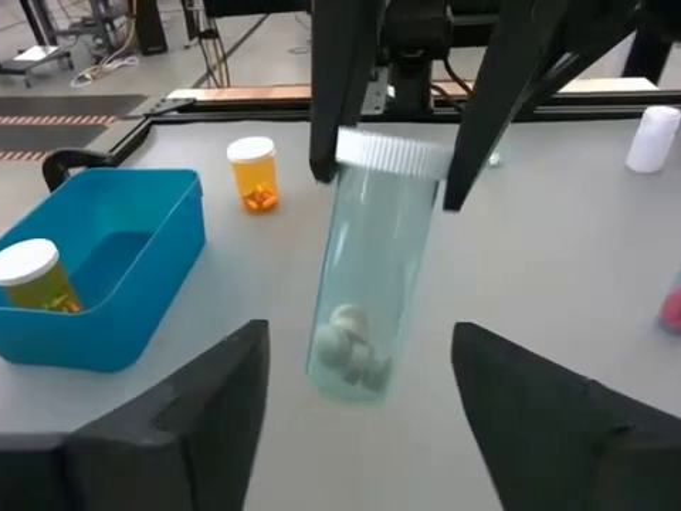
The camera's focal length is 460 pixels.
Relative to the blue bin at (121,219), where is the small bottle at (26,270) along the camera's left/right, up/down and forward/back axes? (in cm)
left: 0.5 cm, down: 4.7 cm, back: 13.9 cm
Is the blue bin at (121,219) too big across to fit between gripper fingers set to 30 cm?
no
